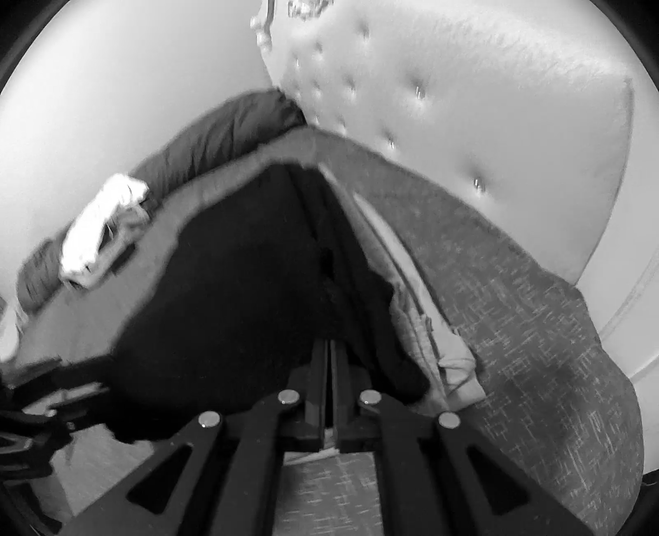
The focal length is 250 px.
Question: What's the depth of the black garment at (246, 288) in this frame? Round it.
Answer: approximately 16 cm

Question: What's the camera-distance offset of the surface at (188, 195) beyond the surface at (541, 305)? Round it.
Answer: approximately 58 cm

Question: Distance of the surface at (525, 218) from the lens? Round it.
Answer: approximately 19 cm

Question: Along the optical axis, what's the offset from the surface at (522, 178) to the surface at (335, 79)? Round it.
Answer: approximately 24 cm

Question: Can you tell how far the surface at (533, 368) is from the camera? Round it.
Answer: approximately 14 cm

